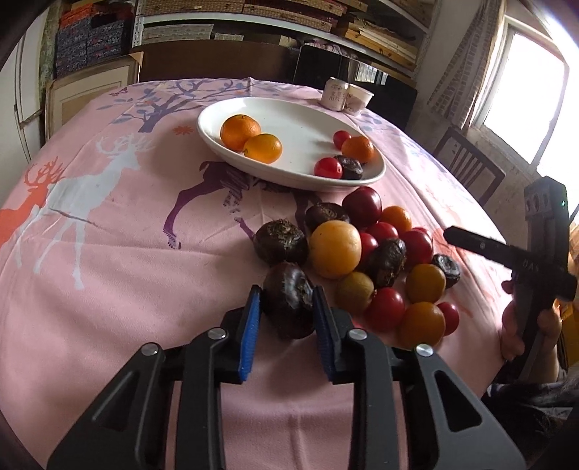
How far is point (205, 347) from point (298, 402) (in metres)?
0.069

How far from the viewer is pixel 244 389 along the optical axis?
3.96 inches

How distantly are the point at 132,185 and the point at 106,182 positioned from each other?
3.7 cm

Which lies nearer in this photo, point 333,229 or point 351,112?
point 333,229

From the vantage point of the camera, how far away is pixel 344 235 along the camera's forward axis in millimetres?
145

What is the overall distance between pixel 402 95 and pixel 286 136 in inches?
58.53

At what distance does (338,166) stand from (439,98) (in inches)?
63.49

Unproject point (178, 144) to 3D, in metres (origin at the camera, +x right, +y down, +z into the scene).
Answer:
(-0.139, -0.121, 0.244)

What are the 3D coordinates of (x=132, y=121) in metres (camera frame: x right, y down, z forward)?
(-0.258, -0.197, 0.269)

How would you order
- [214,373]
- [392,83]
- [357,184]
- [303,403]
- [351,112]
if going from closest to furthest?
[214,373] → [303,403] → [357,184] → [351,112] → [392,83]

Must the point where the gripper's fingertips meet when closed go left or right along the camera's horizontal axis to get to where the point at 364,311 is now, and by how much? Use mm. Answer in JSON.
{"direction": "right", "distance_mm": 53}

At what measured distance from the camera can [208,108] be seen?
9.95 inches

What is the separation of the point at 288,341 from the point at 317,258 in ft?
0.191

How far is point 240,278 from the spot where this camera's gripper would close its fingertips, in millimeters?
38

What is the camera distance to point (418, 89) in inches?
47.59

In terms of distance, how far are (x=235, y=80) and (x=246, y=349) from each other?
0.677 meters

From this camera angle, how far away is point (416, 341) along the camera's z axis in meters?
0.122

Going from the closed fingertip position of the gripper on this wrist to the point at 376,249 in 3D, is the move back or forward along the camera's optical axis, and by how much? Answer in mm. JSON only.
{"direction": "forward", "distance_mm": 24}

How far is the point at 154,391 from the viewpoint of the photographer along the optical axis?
4.7 centimetres

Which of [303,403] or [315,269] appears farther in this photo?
[315,269]

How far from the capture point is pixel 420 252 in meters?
0.172

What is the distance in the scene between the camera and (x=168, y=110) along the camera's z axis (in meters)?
0.314

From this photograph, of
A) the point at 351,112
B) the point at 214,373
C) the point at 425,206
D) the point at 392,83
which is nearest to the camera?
the point at 214,373

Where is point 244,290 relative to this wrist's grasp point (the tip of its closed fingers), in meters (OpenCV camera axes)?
(-0.028, 0.000, 0.015)

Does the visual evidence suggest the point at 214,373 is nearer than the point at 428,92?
Yes

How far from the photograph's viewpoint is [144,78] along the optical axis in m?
0.766

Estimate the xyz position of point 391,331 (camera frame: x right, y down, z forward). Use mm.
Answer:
(76, 68, 140)
